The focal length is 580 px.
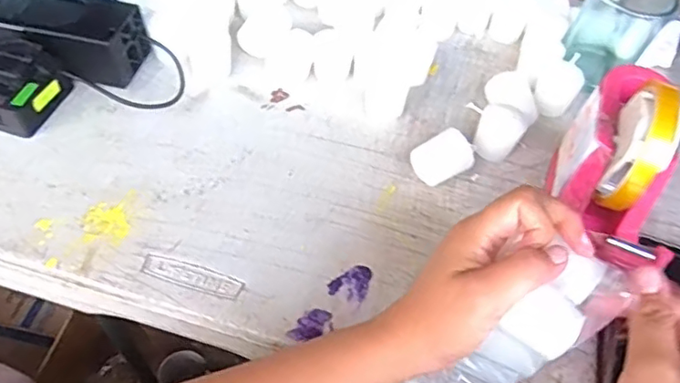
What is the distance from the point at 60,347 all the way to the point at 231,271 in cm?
68.6

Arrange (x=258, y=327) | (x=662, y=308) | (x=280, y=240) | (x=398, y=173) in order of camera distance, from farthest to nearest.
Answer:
(x=398, y=173)
(x=280, y=240)
(x=258, y=327)
(x=662, y=308)

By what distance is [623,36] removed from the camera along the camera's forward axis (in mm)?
578

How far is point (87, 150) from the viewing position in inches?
19.06

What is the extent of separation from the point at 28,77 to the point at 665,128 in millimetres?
480

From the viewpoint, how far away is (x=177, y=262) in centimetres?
43.0

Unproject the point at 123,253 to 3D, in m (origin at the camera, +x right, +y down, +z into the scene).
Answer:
(-0.161, 0.047, 0.430)

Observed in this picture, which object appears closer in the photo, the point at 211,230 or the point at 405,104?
the point at 211,230

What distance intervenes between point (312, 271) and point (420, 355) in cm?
14.3

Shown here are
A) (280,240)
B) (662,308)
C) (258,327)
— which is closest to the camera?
(662,308)

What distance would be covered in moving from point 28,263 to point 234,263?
15.0cm

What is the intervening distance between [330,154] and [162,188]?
143 millimetres

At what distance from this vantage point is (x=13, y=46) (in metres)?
0.482

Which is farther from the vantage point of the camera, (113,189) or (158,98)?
(158,98)

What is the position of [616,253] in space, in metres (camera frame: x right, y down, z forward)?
(0.165, 0.037, 0.345)

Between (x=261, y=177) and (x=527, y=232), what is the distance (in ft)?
0.793

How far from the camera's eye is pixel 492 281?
295mm

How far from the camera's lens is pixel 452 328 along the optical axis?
11.69 inches

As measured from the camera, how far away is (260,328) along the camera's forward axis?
0.404 metres

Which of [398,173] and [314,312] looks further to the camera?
[398,173]

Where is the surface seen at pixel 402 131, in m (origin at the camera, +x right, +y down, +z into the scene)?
(0.057, -0.054, 0.523)

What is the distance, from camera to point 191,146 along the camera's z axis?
498 millimetres

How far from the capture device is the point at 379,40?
56.5cm
